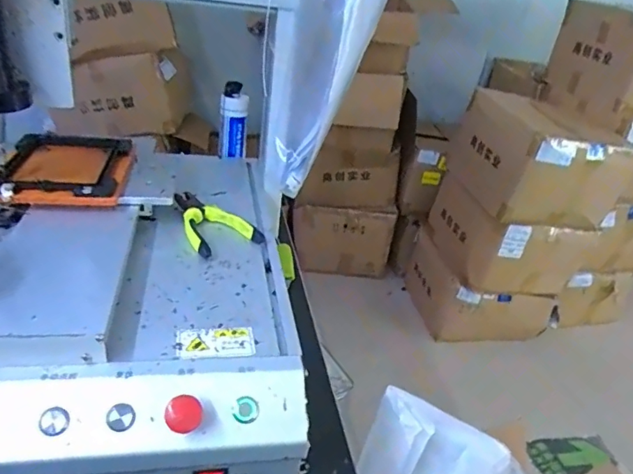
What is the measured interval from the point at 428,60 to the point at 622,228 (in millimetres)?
997

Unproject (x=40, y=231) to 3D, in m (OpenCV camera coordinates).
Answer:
(-0.311, -0.007, 0.564)

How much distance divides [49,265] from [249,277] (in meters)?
0.204

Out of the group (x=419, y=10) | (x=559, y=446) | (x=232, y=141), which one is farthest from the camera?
(x=419, y=10)

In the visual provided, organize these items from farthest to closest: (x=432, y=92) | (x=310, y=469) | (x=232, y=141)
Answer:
(x=432, y=92), (x=232, y=141), (x=310, y=469)

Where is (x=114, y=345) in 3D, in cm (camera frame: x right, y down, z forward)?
(-17.4, 9.4, 43.1)

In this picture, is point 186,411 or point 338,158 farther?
point 338,158

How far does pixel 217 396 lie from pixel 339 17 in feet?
1.535

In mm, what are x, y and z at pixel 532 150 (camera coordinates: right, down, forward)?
(636, -253, 1481)

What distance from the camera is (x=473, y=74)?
235.5 cm

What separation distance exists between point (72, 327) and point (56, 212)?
0.223 m

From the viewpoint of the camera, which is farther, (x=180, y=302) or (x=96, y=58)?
(x=96, y=58)

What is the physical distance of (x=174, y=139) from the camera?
1.995 meters

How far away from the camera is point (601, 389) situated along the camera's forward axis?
169.8cm

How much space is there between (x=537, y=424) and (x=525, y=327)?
0.419 metres

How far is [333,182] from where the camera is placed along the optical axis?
2148mm

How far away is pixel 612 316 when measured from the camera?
81.73 inches

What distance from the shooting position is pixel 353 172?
6.944ft

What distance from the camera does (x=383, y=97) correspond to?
6.064 ft

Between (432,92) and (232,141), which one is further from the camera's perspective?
(432,92)

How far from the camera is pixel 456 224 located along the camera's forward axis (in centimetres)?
186.2

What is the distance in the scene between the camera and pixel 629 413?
165.7 cm

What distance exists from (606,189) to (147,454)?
61.90 inches
